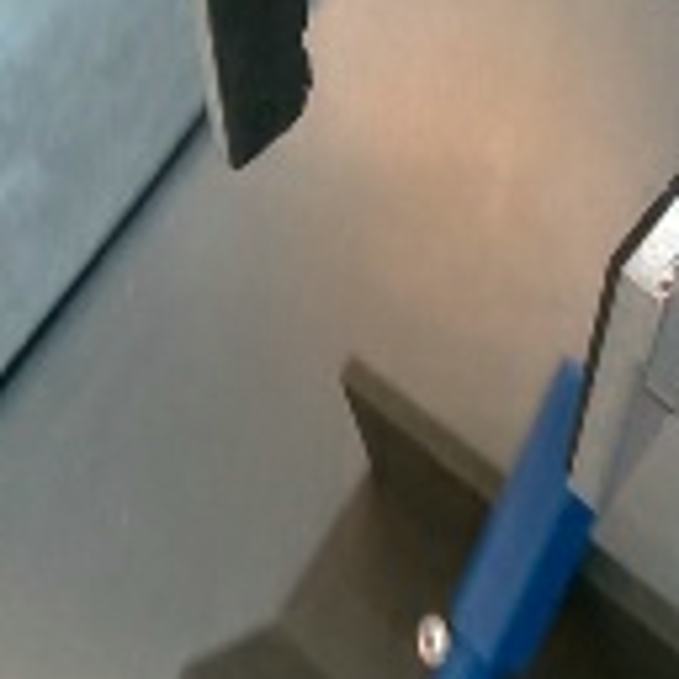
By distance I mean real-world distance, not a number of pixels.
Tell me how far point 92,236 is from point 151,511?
0.325 feet

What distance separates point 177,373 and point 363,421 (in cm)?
10.0

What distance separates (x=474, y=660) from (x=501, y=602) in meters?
0.01

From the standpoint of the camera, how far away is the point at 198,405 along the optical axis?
0.31 metres

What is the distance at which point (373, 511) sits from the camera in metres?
0.27

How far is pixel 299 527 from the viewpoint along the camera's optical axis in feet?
0.92

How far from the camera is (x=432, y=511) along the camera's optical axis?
0.829 feet

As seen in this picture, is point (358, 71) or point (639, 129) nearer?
point (639, 129)

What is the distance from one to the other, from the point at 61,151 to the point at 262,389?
11.8cm

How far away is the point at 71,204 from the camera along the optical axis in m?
0.35

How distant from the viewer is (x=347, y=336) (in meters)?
0.31

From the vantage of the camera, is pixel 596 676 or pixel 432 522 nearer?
pixel 596 676

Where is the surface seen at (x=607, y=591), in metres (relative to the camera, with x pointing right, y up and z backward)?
(0.065, -0.046, -0.196)

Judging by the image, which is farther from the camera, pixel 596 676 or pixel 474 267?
pixel 474 267

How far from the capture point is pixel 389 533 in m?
0.26

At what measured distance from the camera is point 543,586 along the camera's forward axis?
0.19 metres

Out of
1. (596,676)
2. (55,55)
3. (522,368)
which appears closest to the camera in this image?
(596,676)

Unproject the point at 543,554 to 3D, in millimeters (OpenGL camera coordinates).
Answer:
(47, -37, -185)

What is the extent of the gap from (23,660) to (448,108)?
0.22m

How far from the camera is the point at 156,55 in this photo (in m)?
0.36

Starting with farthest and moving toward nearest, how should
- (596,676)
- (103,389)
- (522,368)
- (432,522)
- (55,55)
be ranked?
(55,55) > (103,389) > (522,368) > (432,522) > (596,676)

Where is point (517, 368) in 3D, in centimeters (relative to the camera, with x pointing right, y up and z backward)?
(6.1, -0.8, -28.4)

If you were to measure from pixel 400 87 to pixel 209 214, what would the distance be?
89 millimetres
